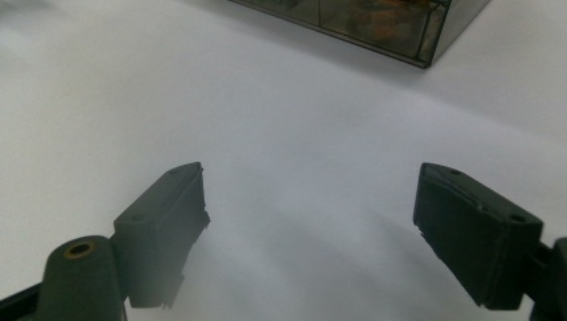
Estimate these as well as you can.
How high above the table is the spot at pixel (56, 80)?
0 millimetres

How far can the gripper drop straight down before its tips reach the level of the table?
21 millimetres

